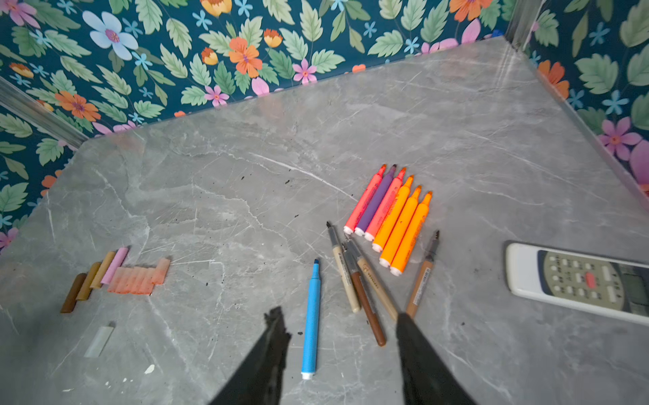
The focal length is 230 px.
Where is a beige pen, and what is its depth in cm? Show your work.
Position in the image: (343, 270)
Edge pixels: (328, 221), (356, 312)
Size in the image = √((356 − 328)² + (312 − 221)²) = 95 px
True size ≈ 12.2 cm
Distance from the camera = focal length × true size ÷ size in the image = 230 × 12.2 ÷ 95 = 29.5 cm
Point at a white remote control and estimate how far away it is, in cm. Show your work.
Position in the image: (596, 284)
Edge pixels: (573, 308), (582, 253)
Size in the image = √((582 − 573)² + (308 − 253)²) = 56 px
True size ≈ 5.7 cm
Distance from the camera = focal length × true size ÷ size in the image = 230 × 5.7 ÷ 56 = 23.4 cm
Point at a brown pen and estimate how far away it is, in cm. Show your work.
Position in the image: (429, 262)
Edge pixels: (409, 315), (439, 233)
Size in the image = √((439 − 409)² + (315 − 233)²) = 87 px
True size ≈ 10.2 cm
Distance from the camera = focal length × true size ÷ size in the image = 230 × 10.2 ÷ 87 = 27.0 cm
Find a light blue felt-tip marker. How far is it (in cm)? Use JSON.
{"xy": [314, 284], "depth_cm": 29.8}
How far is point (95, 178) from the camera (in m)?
0.561
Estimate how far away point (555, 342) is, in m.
0.223
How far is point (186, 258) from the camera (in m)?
0.377
